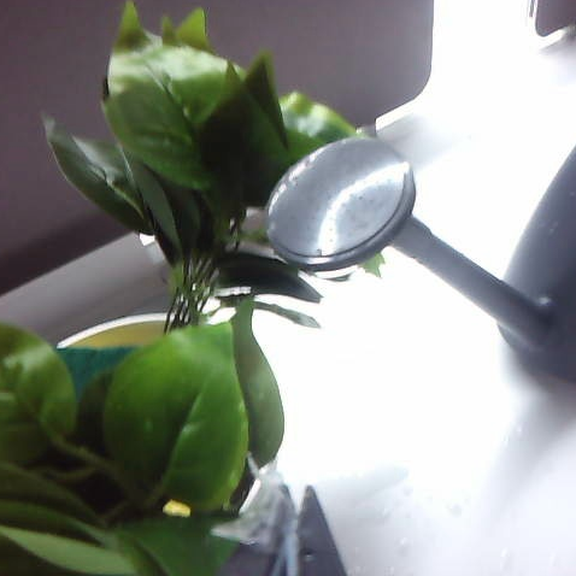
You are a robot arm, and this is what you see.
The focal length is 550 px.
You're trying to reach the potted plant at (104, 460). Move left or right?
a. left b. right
a.
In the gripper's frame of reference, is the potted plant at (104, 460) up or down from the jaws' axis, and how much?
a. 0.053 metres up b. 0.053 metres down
b.
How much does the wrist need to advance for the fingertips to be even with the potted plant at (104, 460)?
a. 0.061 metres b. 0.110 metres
a.
